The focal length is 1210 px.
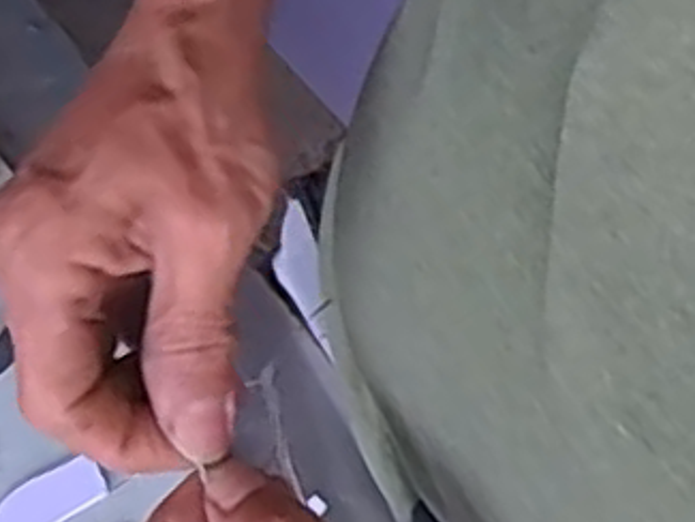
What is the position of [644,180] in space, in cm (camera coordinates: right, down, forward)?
(6.3, -1.7, 25.9)

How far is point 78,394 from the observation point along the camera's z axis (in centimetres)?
30.7

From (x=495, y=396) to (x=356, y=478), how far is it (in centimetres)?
22.2

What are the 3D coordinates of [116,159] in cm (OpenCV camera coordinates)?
(-5.9, -2.6, 30.2)

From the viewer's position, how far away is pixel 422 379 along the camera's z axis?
1.054ft

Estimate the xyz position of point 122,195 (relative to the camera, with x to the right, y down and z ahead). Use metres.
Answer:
(-0.057, -0.017, 0.303)

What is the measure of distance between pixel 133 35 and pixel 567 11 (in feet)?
0.390

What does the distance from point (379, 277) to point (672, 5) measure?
123 mm

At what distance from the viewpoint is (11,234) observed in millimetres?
297

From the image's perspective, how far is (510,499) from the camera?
307mm

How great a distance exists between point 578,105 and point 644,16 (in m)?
0.027

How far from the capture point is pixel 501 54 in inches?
11.57

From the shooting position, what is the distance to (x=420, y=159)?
12.21 inches

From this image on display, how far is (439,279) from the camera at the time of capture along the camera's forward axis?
31.0 centimetres

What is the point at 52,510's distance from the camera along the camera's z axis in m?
0.481

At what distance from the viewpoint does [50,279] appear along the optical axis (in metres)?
0.298
